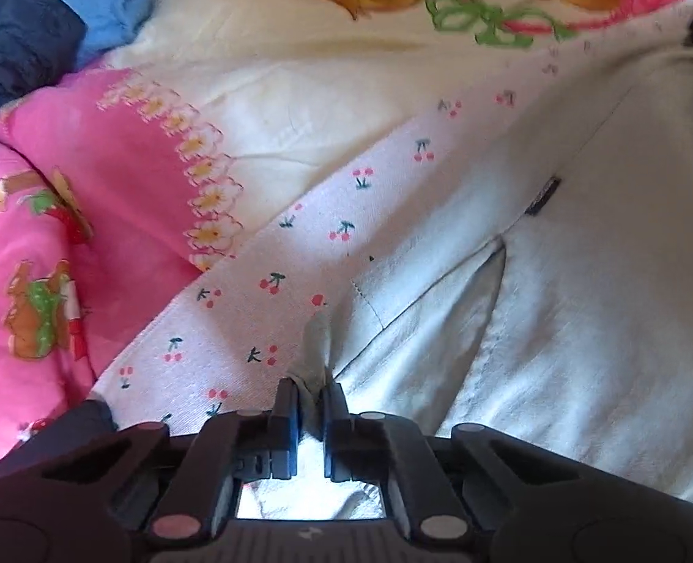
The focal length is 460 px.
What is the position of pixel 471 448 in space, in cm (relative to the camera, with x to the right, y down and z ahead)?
(2.6, 3.3, 8.5)

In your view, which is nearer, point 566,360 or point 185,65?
point 566,360

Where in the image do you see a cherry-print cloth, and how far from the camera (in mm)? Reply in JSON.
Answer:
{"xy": [281, 259], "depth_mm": 214}

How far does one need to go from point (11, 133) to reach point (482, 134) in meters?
0.41

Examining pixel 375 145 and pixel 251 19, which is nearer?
pixel 375 145

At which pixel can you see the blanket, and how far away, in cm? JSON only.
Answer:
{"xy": [367, 63], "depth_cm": 25.8}

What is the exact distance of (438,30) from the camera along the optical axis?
1.042 feet

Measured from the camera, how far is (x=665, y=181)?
176 mm

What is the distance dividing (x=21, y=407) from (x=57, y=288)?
7.8 cm

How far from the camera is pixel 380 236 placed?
0.21 m

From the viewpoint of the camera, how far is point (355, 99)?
246mm

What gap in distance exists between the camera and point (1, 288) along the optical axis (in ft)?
0.78

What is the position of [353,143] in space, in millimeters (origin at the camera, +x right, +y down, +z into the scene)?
(4, -73, 235)

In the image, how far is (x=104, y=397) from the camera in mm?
210

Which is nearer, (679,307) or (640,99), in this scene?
(679,307)

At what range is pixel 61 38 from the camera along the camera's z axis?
36.4 centimetres

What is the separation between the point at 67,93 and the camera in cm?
32.0

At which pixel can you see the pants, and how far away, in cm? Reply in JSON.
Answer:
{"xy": [642, 259], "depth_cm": 16.4}

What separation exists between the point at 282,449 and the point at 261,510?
0.273ft

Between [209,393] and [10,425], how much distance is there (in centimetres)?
13.7
